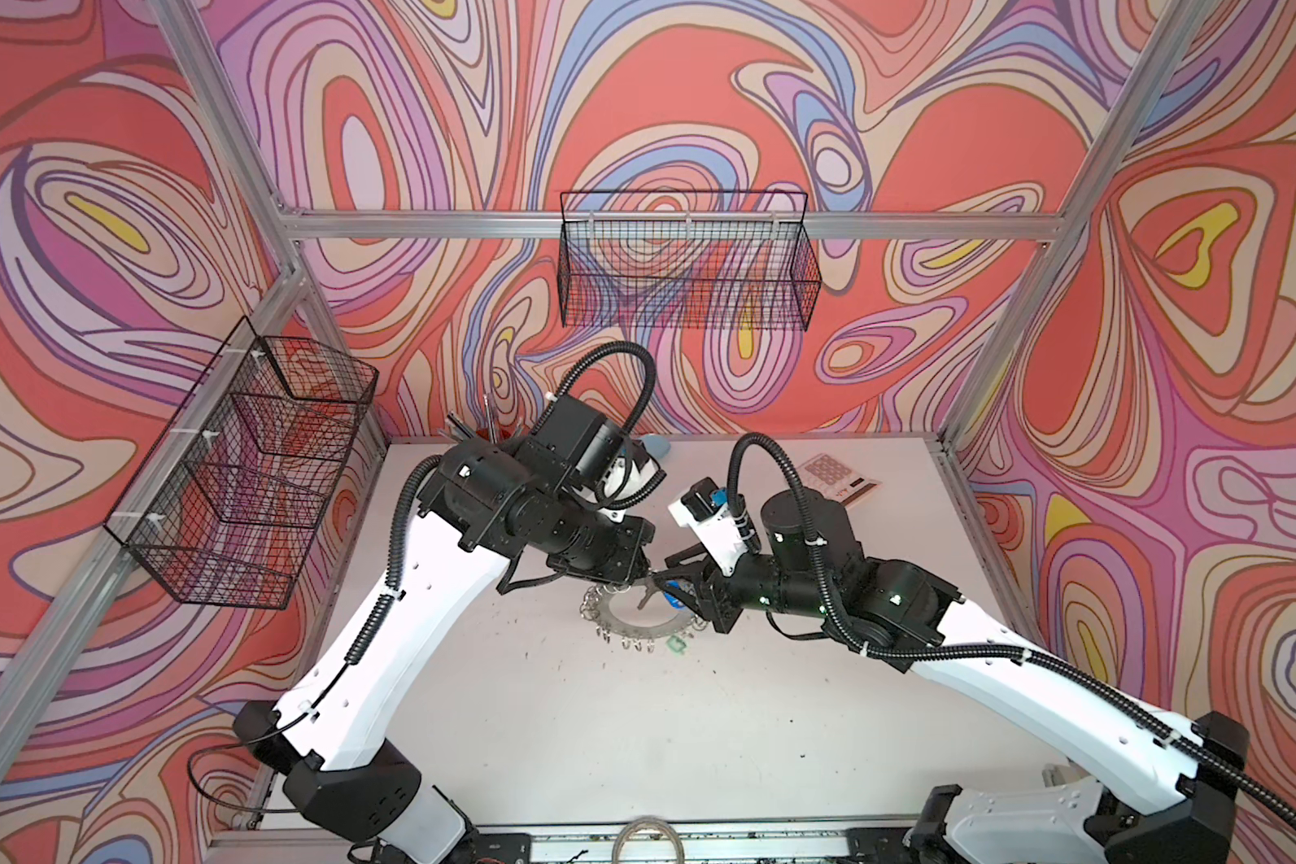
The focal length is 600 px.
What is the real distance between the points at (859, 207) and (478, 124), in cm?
58.7
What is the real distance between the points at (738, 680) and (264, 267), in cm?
95.8
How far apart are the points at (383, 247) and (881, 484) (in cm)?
96.3
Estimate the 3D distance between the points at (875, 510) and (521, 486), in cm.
86.9
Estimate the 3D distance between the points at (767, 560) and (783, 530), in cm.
8.4
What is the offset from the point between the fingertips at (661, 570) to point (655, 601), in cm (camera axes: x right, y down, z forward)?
-0.7, 3.6, 0.4
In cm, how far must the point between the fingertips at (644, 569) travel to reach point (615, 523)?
10.2
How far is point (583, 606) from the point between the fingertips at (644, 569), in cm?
10.4
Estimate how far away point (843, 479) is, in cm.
114.9
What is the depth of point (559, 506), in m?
0.461
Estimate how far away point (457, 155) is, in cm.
87.4
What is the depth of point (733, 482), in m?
0.538
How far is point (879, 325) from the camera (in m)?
1.100
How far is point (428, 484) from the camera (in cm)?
43.2
